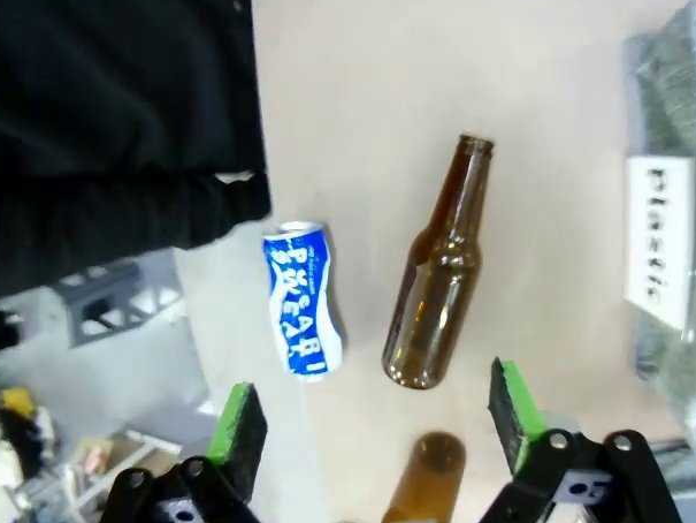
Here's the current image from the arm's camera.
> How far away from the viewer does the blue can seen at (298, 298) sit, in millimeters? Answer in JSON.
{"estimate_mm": 337}
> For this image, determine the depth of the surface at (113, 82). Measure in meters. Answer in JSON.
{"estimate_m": 0.279}
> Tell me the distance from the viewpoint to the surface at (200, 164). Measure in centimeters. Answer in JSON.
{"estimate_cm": 41.3}
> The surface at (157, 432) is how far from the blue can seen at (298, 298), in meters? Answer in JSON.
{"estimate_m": 2.169}
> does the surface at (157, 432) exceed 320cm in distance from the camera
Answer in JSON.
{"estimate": false}
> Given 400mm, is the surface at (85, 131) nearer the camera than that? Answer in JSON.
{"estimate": true}
